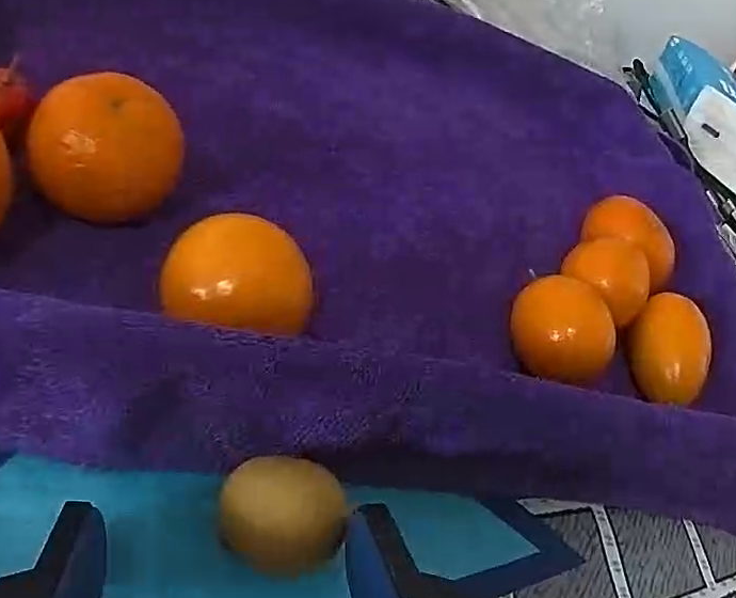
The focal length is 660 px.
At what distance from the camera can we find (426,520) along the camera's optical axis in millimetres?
151

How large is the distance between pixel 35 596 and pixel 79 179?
0.333 ft

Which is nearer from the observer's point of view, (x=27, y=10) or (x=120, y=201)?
(x=120, y=201)

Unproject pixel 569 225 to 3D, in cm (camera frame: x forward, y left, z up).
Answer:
(26.2, -8.4, 3.0)

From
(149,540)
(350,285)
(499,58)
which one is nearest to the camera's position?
(149,540)

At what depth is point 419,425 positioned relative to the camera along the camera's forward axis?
0.444ft

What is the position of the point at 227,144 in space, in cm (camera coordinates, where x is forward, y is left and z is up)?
(20.2, 4.3, 4.9)

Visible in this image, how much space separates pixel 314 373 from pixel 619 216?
0.164m

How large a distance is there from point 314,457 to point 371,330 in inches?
1.96

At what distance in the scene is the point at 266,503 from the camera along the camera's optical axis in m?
0.117

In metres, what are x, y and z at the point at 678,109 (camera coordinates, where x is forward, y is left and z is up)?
(0.444, -0.240, 0.143)

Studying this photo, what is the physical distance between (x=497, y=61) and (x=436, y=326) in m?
0.169

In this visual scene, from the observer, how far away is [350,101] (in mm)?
251

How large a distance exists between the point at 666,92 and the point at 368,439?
476 millimetres

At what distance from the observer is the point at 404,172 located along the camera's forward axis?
0.765ft

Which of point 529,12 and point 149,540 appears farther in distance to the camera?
point 529,12

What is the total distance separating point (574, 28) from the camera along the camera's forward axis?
15.78 inches

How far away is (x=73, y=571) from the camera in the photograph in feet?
0.278

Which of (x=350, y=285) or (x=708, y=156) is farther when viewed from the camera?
(x=708, y=156)

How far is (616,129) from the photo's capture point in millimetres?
313

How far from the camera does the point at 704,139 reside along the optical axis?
1.387 ft

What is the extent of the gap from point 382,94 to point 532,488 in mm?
172

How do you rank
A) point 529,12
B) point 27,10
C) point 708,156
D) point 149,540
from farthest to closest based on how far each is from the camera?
1. point 708,156
2. point 529,12
3. point 27,10
4. point 149,540
